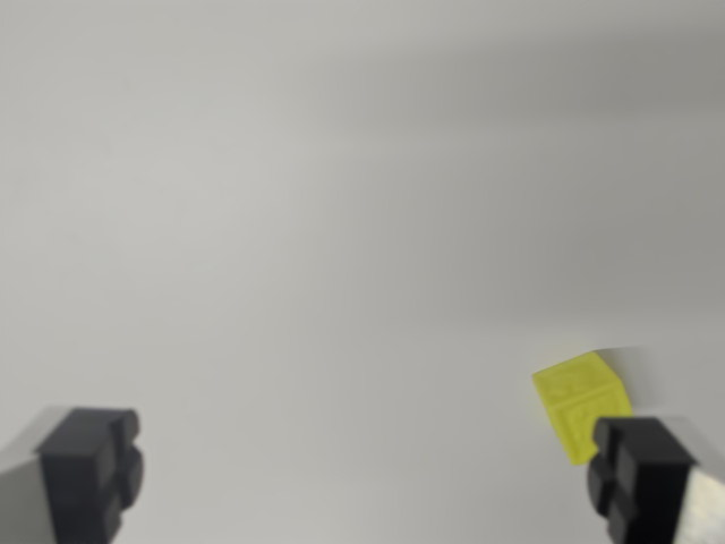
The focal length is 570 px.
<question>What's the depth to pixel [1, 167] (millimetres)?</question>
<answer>Its depth is about 432 millimetres.</answer>
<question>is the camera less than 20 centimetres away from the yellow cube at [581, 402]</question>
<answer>no</answer>
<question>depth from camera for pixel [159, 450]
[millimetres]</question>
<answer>Estimated at 495 millimetres.</answer>
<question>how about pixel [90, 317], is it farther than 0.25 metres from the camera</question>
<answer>yes</answer>
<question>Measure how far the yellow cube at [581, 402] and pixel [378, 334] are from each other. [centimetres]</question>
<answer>approx 15.9 centimetres</answer>
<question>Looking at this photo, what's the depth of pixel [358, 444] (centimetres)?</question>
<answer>Around 49.0 centimetres.</answer>
